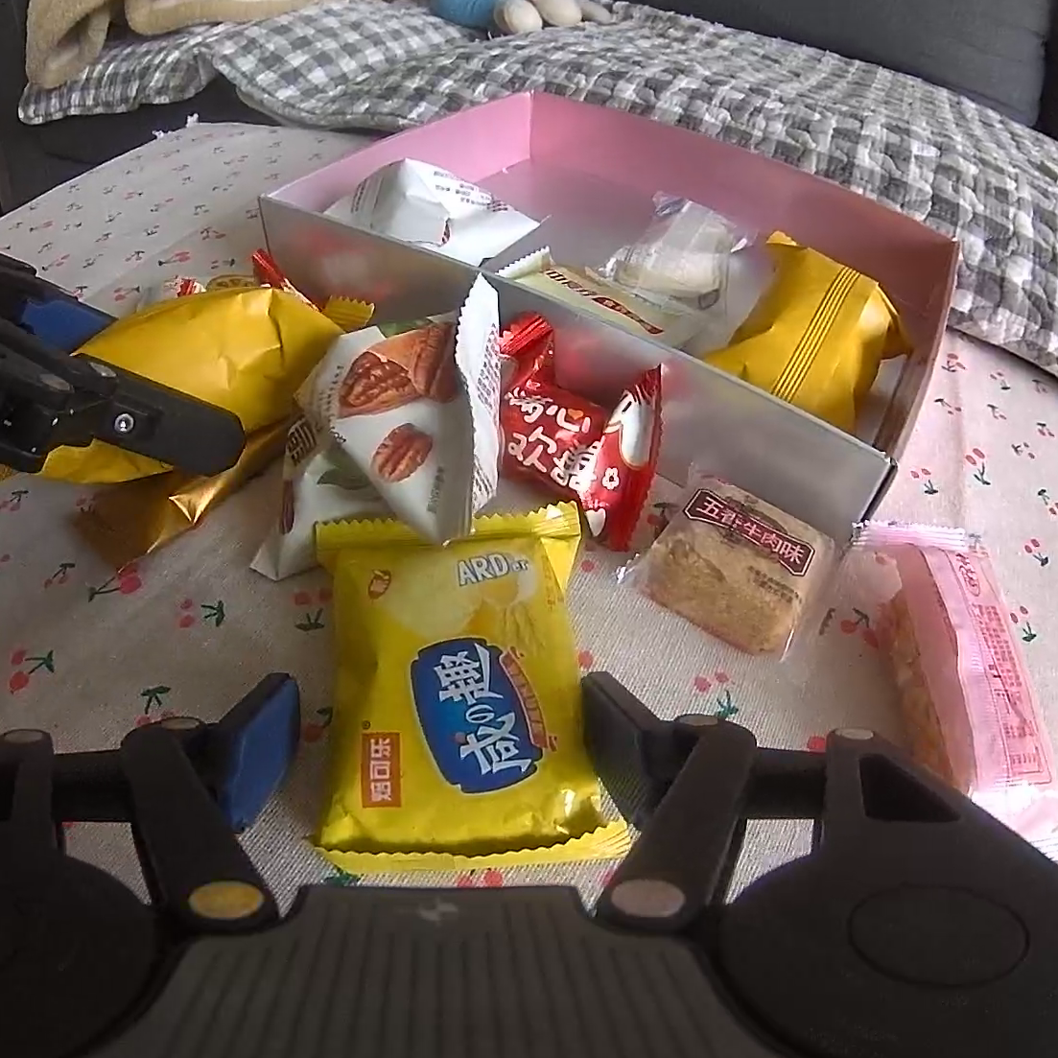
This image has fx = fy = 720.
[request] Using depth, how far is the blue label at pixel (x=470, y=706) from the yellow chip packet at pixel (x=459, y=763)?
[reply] 1.1 centimetres
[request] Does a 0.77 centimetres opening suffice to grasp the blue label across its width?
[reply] No
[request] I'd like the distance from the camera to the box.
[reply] 35.9 centimetres
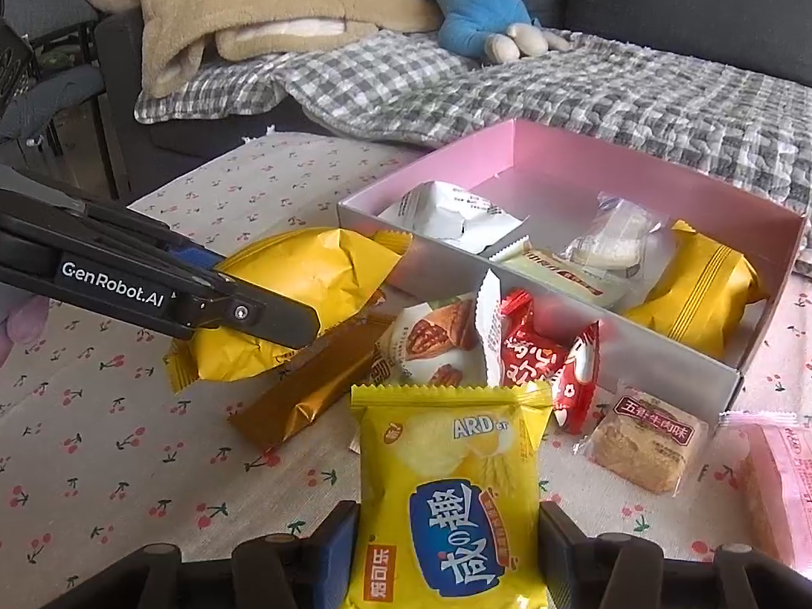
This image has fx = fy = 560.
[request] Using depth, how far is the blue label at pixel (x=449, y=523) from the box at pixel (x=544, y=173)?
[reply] 37.8 centimetres
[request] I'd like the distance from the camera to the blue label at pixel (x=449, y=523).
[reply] 12.4 centimetres
